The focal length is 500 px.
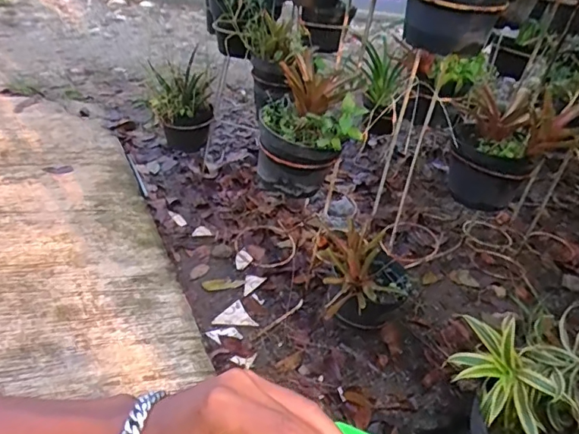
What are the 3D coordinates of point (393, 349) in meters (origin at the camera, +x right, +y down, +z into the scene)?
(0.222, 0.284, 1.075)

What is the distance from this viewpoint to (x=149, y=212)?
4.176 ft

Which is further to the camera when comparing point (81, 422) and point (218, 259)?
point (218, 259)

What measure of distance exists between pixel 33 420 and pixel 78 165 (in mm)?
1160

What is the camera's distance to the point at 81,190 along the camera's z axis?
4.148ft

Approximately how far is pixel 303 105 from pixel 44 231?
683mm

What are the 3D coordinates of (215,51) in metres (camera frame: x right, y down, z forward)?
(-0.317, -0.706, 2.106)

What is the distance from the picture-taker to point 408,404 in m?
0.955

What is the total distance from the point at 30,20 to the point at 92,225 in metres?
1.405

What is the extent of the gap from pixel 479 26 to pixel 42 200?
1011 millimetres

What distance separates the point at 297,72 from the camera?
29.62 inches

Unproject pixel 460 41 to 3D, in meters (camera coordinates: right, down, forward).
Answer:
(0.218, -0.224, 0.642)

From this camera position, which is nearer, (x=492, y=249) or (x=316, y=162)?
(x=316, y=162)

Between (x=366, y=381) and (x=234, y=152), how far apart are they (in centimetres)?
91.3

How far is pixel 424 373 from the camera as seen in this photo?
1.036 m

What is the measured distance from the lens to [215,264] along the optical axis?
3.928ft

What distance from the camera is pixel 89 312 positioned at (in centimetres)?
93.4

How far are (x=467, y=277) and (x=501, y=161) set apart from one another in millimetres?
616

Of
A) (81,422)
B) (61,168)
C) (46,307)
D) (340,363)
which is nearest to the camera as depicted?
(81,422)

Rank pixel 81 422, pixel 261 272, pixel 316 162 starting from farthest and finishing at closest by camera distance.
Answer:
1. pixel 261 272
2. pixel 316 162
3. pixel 81 422

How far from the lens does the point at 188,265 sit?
3.858 ft

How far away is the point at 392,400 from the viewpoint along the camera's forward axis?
3.146 feet
